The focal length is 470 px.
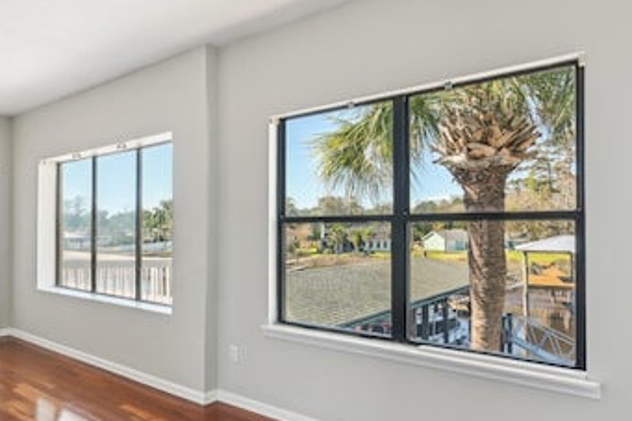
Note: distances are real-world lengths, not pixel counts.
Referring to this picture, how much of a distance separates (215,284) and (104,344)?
1.54m

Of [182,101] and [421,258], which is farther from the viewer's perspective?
[182,101]

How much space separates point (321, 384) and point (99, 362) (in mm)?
2375

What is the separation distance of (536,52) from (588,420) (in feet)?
5.63

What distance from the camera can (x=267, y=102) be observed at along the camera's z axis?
3.37 m

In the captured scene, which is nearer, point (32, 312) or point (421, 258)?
point (421, 258)

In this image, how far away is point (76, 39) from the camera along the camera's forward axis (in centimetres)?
325

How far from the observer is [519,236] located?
8.57 feet

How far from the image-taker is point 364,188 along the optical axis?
3108 millimetres

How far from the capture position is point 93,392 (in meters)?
3.50

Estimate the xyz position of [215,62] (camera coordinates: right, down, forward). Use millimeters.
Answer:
(-799, -1140, 3622)

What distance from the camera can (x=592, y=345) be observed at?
7.75 ft

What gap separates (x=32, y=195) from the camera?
500 centimetres

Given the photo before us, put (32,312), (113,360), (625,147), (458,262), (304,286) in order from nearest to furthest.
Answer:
(625,147)
(458,262)
(304,286)
(113,360)
(32,312)

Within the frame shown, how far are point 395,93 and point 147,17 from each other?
1.66 metres

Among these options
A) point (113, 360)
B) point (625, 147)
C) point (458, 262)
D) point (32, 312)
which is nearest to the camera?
point (625, 147)

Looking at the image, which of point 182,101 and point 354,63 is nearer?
point 354,63

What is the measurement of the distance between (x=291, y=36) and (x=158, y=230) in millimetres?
2079

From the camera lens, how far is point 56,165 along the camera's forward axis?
5.12 metres

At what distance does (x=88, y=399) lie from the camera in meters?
3.33

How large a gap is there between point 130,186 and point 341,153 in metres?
2.30

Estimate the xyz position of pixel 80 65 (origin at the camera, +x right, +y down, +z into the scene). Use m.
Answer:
(-2.01, -1.23, 3.78)

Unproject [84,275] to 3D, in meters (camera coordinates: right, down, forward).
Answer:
(-2.57, 0.72, 4.84)
